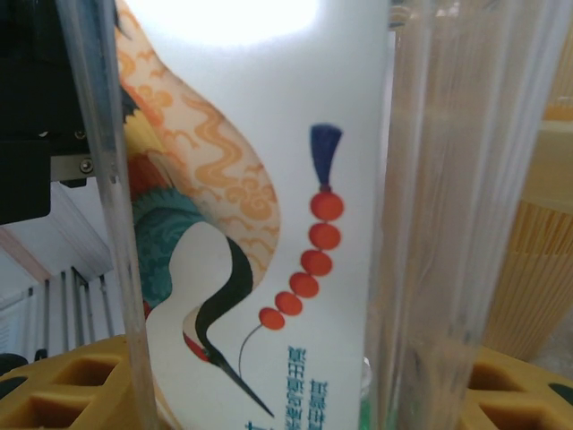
Give me the range from the camera to the point at (50, 141). (in mm)
110
How far would I have to move to get from the point at (517, 389) to the point at (540, 319) in a straight line in mm?
299
In this picture, how far from the camera is the point at (275, 382) in mm?
61
For the point at (540, 319) and the point at (80, 356), which is farther from the camera?
point at (540, 319)
Find the distance between the point at (270, 384) and the camera. (in mm)
61
